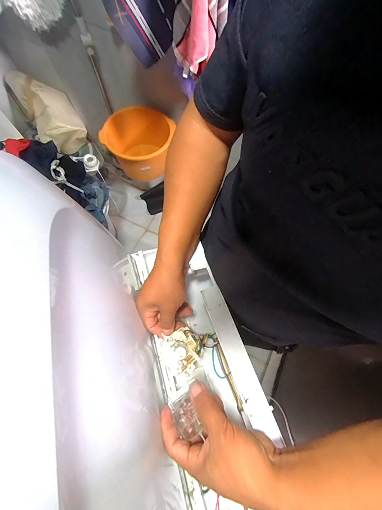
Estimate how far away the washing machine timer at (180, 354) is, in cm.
35.9
